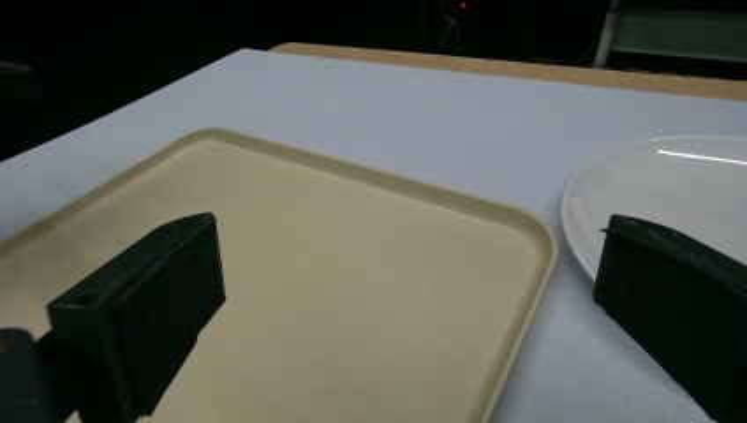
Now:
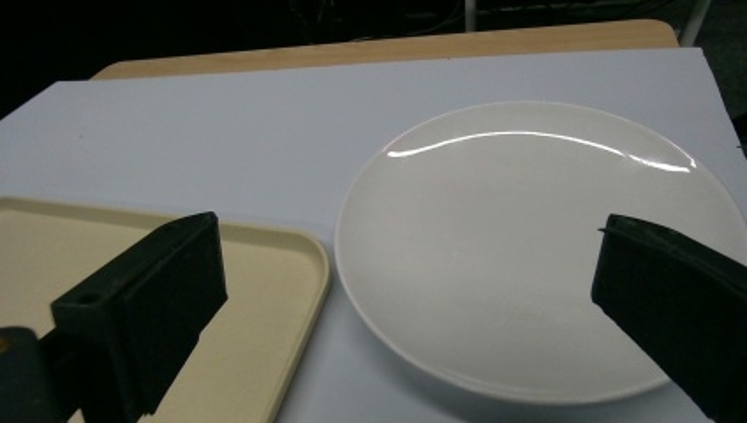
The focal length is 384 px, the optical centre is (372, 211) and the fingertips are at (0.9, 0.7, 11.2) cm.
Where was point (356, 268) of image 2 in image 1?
[592, 254]
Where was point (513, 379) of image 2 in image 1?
out of view
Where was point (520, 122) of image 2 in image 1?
out of view
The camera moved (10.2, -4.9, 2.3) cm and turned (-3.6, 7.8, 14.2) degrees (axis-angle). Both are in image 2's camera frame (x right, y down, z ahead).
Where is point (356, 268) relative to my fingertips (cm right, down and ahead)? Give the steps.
In image 1: (592, 254)
Lens distortion: small
Without the rotation = (592, 254) rotated by (3.6, -7.8, -14.2) degrees = (528, 183)
Parallax in x = 528 - 356 = 172 px
Pixels from centre = 528 - 372 = 156 px
Depth = (focal length * move right - pixels from centre * move ahead) / parallax = (384 * 10.2 - 156 * 2.3) / 172 = (3916.8 - 358.8) / 172 = 3558 / 172 = 20.7 cm
Right of the camera = (x - centre x) * depth / focal length = (356 - 372) * 20.7 / 384 = -0.9 cm
Down from the camera = (y - centre y) * depth / focal length = (268 - 211) * 20.7 / 384 = 3.1 cm
From the fingertips = (right, down, depth) - fingertips = (-0.9, 3.1, 20.7) - (0.9, 0.7, 11.2) = (-1.8, 2.4, 9.5) cm
If I closed now, would that point be between the fingertips? no
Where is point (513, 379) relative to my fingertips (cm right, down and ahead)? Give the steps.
In image 1: out of view, so can't triangulate
Estimated depth ~ 15.6 cm
Right of the camera = (x - centre x) * depth / focal length = (513 - 372) * 15.6 / 384 = 5.7 cm
Down from the camera = (y - centre y) * depth / focal length = (379 - 211) * 15.6 / 384 = 6.8 cm
From the fingertips = (right, down, depth) - fingertips = (5.7, 6.8, 15.6) - (0.9, 0.7, 11.2) = (4.8, 6.1, 4.4) cm
If I closed now, would that point be between the fingertips? no
